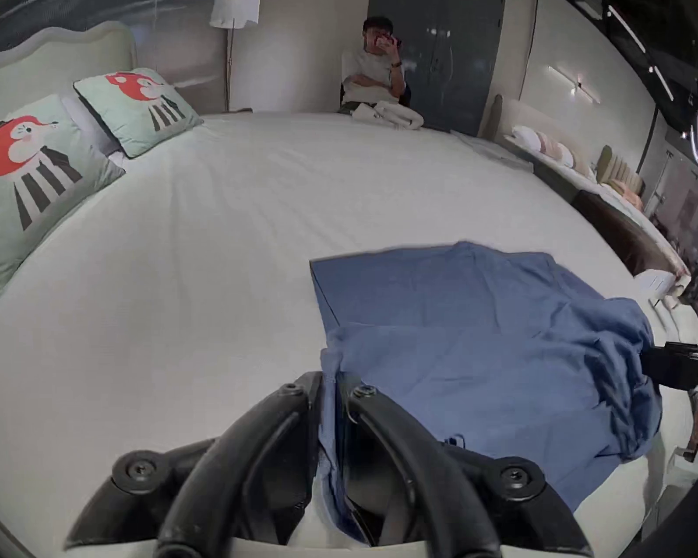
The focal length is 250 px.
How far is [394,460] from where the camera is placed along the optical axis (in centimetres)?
5.7

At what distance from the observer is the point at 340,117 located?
2.926 feet

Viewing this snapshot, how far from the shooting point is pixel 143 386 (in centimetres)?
14.4

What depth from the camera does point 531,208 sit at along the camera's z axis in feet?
1.679

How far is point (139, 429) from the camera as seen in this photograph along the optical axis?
12.0 centimetres

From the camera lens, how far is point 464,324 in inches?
9.17

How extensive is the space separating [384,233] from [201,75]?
2.239 m

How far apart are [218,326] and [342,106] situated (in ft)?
4.878

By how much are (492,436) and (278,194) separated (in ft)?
1.307

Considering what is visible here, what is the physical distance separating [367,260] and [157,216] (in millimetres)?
318

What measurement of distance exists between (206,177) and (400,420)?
487 millimetres

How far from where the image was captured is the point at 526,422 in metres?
0.155

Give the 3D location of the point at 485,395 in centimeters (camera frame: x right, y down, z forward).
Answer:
(11.4, 9.7, 17.4)

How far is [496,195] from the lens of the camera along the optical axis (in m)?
0.515

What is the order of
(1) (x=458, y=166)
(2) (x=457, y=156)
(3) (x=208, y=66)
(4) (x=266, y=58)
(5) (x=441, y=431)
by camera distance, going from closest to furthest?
1. (5) (x=441, y=431)
2. (1) (x=458, y=166)
3. (2) (x=457, y=156)
4. (3) (x=208, y=66)
5. (4) (x=266, y=58)

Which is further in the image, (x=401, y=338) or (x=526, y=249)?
(x=526, y=249)

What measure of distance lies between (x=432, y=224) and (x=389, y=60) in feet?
4.803

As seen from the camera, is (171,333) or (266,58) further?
(266,58)

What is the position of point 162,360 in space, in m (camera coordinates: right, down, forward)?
(-0.155, 0.070, 0.163)

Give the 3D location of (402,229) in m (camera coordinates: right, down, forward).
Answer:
(0.075, -0.068, 0.337)

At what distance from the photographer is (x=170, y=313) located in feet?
0.638

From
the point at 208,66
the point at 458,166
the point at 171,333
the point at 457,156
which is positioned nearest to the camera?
the point at 171,333

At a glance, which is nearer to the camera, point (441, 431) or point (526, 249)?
point (441, 431)
